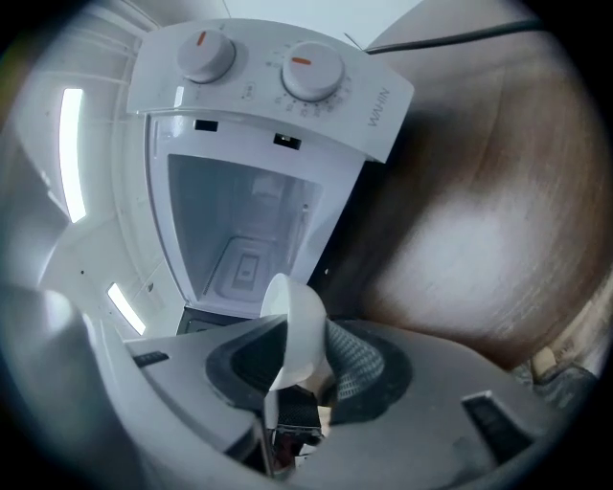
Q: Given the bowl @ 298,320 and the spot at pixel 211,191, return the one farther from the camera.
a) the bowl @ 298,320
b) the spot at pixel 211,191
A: b
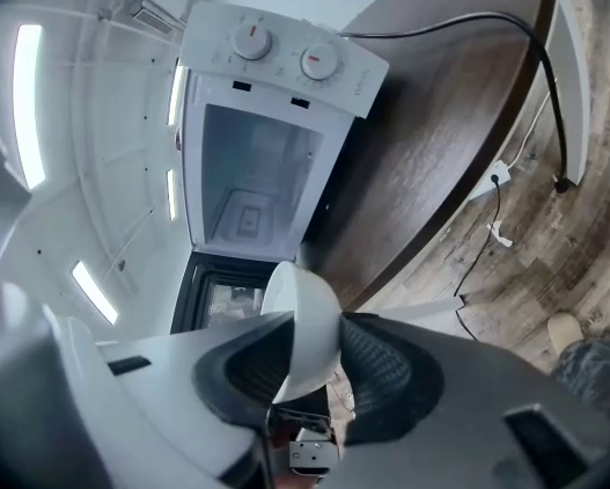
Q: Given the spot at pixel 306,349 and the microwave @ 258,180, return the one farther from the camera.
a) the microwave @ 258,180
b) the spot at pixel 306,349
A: a
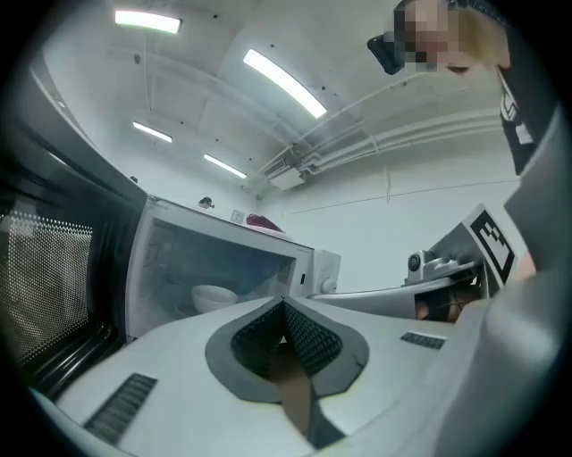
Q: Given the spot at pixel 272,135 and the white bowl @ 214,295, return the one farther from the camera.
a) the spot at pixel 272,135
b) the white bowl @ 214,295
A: a
